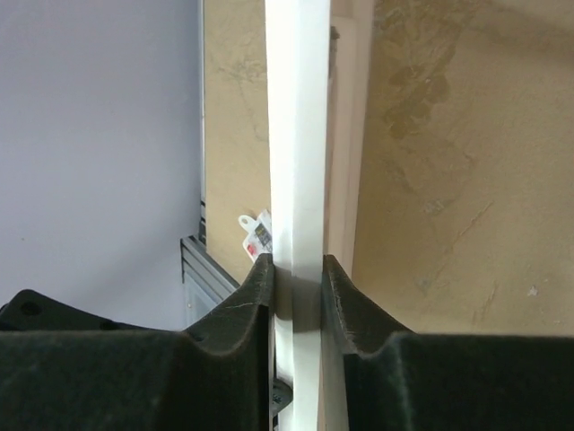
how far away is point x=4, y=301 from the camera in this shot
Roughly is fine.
509 mm
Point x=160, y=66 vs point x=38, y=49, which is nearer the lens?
point x=38, y=49
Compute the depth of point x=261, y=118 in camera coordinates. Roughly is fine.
412 mm
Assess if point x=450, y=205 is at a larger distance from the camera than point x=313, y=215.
yep
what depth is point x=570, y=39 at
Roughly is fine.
196 mm
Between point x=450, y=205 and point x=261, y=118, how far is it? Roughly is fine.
220 mm
